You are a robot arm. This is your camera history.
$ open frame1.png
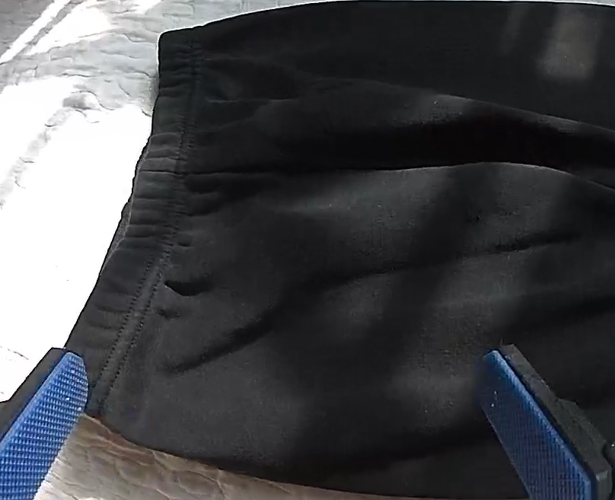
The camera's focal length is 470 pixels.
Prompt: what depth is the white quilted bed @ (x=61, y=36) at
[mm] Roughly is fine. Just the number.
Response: 279

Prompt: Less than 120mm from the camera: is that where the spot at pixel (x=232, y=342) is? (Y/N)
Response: N

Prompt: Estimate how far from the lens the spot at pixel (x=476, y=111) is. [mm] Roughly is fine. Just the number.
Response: 192

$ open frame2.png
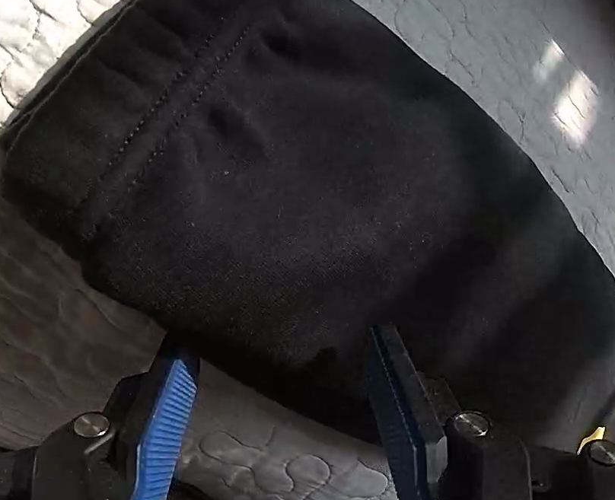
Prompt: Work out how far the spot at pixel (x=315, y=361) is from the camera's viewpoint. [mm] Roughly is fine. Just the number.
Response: 138

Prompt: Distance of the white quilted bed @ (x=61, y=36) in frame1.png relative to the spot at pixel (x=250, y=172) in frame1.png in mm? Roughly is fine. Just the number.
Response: 206

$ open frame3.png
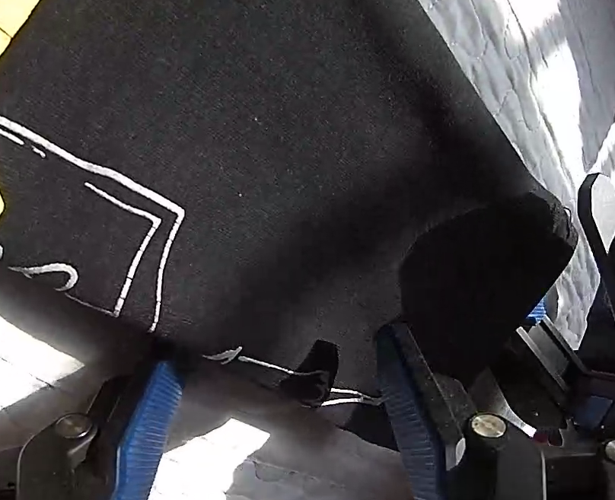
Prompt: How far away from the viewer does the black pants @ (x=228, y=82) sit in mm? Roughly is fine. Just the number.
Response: 92

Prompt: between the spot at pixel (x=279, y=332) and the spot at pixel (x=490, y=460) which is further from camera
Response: spot at pixel (x=279, y=332)

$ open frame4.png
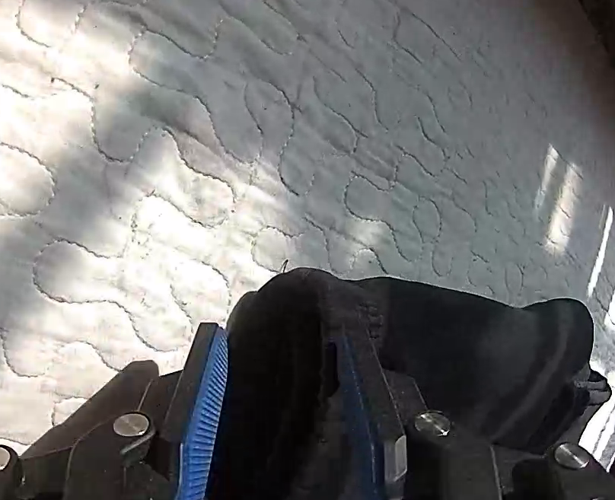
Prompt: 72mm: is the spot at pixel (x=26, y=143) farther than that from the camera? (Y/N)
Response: Y

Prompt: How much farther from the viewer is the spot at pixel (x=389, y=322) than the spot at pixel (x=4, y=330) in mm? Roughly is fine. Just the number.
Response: 67

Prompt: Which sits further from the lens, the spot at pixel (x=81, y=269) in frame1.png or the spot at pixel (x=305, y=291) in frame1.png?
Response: spot at pixel (x=81, y=269) in frame1.png

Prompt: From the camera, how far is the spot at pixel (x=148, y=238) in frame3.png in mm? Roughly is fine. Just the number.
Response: 87

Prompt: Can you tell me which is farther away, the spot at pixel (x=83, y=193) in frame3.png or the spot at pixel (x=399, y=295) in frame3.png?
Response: spot at pixel (x=399, y=295) in frame3.png

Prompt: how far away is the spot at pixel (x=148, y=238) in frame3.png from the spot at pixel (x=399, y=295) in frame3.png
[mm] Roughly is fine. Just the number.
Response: 81

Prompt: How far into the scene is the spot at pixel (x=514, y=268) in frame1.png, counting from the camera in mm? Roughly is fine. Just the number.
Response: 178

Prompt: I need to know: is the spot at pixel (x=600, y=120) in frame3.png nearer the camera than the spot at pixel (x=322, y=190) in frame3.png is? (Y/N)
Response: N

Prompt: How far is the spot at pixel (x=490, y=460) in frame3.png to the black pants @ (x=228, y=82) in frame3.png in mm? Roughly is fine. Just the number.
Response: 89

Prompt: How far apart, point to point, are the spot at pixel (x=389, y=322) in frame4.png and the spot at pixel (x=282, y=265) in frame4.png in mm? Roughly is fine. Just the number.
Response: 46

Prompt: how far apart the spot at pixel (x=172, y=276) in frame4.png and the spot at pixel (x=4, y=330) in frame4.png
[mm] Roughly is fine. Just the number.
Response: 53

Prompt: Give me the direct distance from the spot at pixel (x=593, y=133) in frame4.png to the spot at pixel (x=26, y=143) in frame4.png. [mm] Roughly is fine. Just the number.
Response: 416

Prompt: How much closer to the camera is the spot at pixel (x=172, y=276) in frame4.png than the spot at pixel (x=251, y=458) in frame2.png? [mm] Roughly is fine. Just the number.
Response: 40

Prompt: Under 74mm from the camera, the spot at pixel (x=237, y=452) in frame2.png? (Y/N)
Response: N

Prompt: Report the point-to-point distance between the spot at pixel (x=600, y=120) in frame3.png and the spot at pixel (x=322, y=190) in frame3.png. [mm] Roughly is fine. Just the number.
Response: 225

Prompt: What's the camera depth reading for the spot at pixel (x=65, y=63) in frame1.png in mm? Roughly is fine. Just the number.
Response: 261

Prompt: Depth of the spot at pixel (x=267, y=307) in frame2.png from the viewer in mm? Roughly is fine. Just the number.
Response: 128

